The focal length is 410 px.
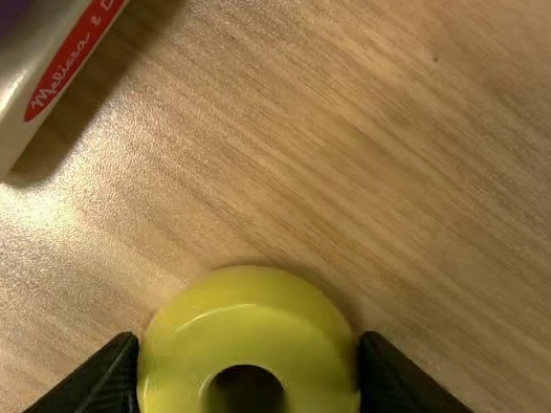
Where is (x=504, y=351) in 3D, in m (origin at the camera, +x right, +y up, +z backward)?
(0.056, -0.036, -0.103)

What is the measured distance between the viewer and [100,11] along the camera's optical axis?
0.074 meters

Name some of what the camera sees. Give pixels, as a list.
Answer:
- glossy yellow ring [244, 326]

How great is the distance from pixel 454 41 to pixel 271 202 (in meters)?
0.053

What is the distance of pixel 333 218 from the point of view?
0.096m

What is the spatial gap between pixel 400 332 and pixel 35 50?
0.099m

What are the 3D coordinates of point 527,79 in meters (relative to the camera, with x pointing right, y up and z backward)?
(0.055, 0.028, -0.092)

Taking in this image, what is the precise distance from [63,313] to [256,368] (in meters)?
0.050

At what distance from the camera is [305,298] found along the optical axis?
8.8cm

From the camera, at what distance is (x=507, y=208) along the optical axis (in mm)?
97

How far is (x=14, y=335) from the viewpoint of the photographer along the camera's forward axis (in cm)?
9.8

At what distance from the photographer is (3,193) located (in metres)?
0.092

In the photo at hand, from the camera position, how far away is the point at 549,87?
0.093 meters

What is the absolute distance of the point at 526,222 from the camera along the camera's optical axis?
3.85 inches

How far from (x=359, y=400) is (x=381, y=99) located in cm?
6.6
